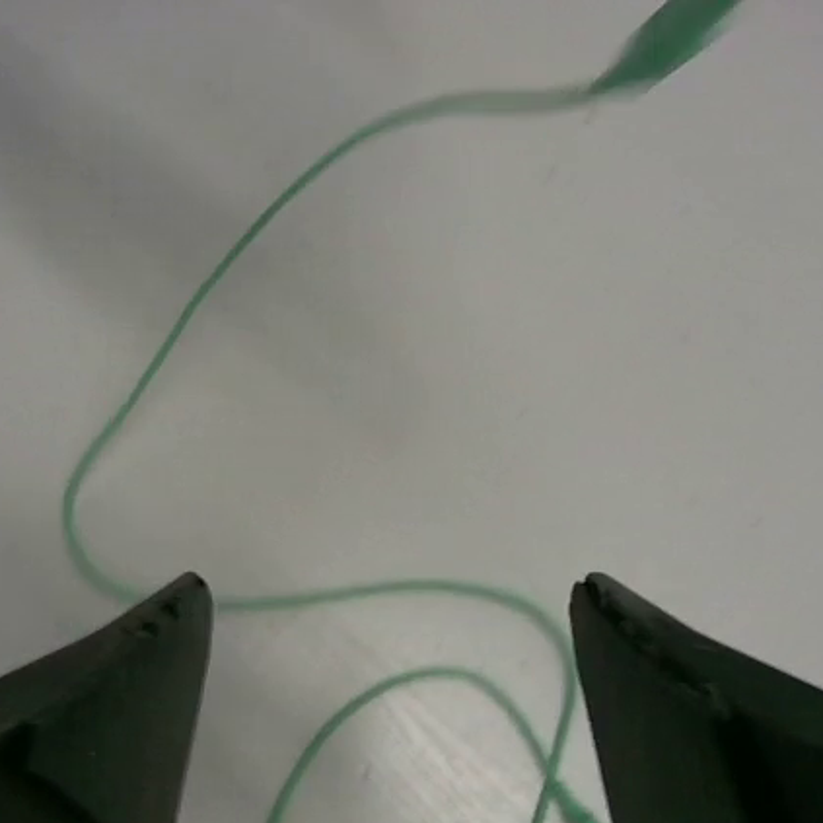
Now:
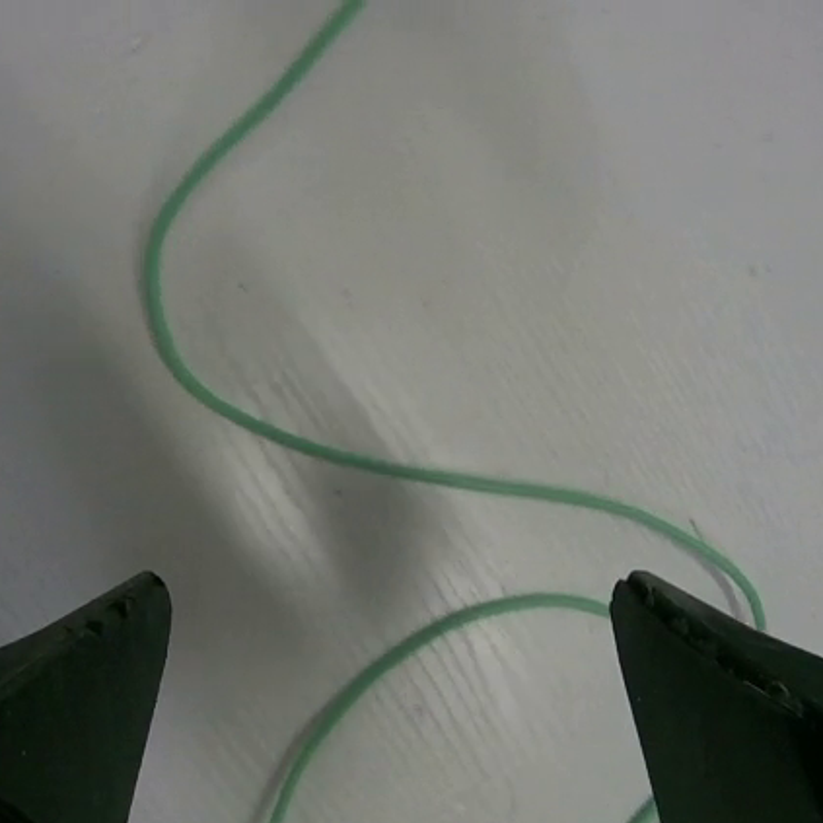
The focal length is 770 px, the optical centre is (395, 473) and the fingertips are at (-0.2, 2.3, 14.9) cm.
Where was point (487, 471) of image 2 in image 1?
[367, 583]
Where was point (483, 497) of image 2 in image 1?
[368, 601]
